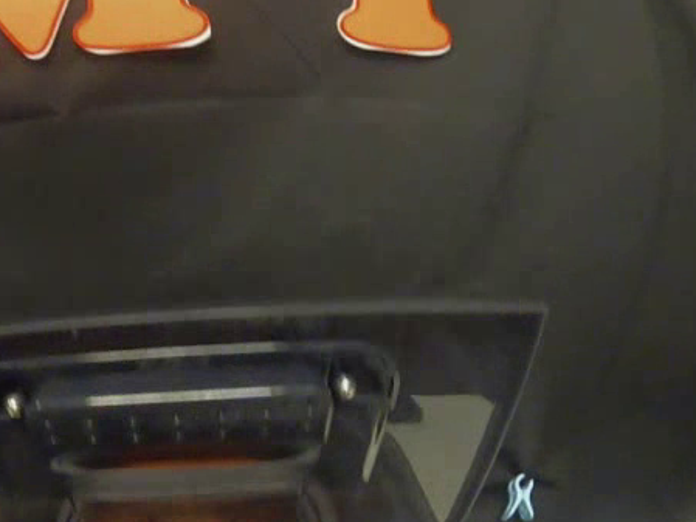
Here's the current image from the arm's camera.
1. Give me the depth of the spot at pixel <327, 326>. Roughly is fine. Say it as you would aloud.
twenty-three centimetres
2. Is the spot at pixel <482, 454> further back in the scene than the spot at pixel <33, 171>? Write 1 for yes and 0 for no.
0
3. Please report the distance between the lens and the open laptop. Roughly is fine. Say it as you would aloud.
not in this picture
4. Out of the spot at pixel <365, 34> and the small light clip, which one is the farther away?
the small light clip
